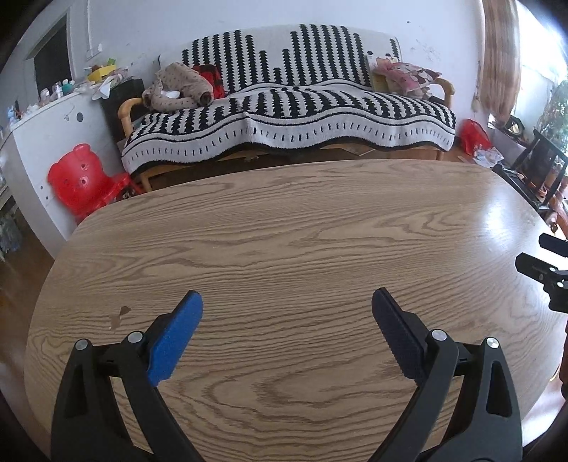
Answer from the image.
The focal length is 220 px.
Depth of the spot at (368, 261) from the viewer? (in centimeters) Round it.
Answer:
About 25 cm
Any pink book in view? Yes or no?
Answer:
No
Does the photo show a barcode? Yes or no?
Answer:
No
I'm wondering how far the sofa @ (291, 117) is from the spot at (159, 138). (in centimeters) Round it. (Use absent if it's out of view.)
Answer:
About 56 cm
